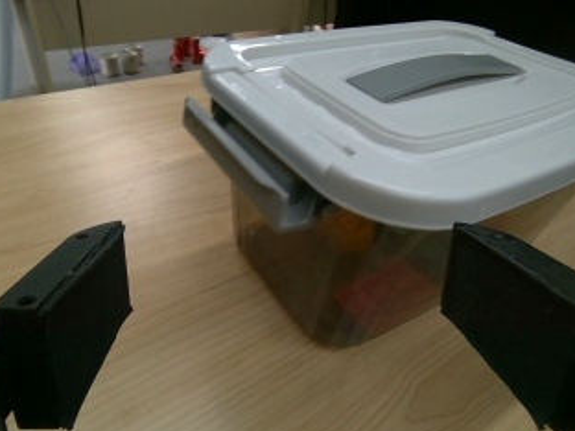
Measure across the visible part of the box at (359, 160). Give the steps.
True size ≈ 23.5 cm
Opposite edges: (235, 222), (560, 60)
Size in pixels = √((560 - 235)² + (222 - 60)²) = 363 px
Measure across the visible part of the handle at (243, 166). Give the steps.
True size ≈ 2.1 cm
Opposite edges: (232, 179), (262, 146)
Size in pixels = √((262 - 232)² + (179 - 146)²) = 45 px
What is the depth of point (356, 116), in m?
0.17
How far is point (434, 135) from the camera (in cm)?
16.4
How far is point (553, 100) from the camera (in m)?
0.20
